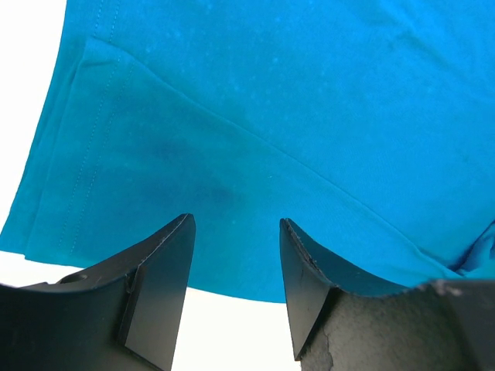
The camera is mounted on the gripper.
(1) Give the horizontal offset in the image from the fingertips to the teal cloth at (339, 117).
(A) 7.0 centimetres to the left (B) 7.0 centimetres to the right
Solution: (B)
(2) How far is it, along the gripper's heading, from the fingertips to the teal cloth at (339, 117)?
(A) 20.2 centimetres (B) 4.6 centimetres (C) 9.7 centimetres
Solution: (C)
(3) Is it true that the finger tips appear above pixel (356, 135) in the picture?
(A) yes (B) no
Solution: (B)
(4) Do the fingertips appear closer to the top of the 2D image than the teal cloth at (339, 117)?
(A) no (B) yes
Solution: (A)
